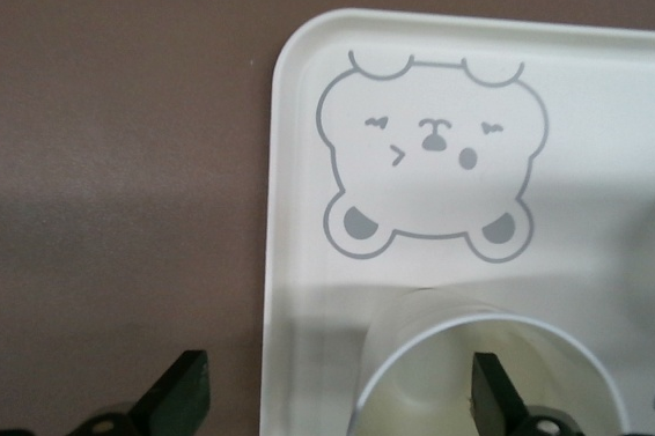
(1) How should I move, left or right, to get my gripper in line with the cup near [412, 430]?
Solution: Right.
(2) My fingers need to get to the cream bear-printed tray near [535, 168]. Left or right, up or down, forward or back, by how much each? (in cm)
Solution: 8.6 centimeters right, 7.6 centimeters up and 4.5 centimeters forward.
(3) Would moving the gripper 6 centimeters in its pointing direction leave it still before the cup near [412, 430]? Reply YES or NO.
Solution: NO.
